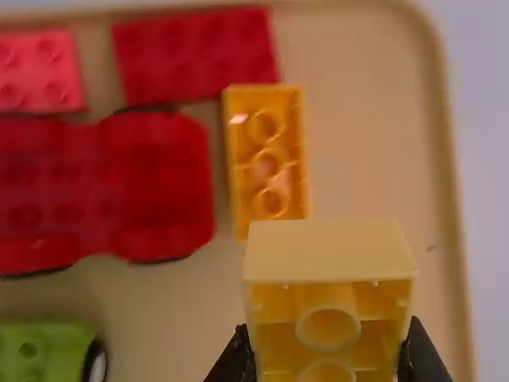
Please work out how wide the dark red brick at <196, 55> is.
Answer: 1.5 inches.
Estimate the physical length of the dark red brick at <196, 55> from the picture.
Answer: 2.5 inches.
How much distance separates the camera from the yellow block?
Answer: 2.9 inches.
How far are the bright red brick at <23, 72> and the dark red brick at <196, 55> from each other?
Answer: 2.6 inches.
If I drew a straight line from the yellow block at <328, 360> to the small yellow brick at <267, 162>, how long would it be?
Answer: 4.1 inches.
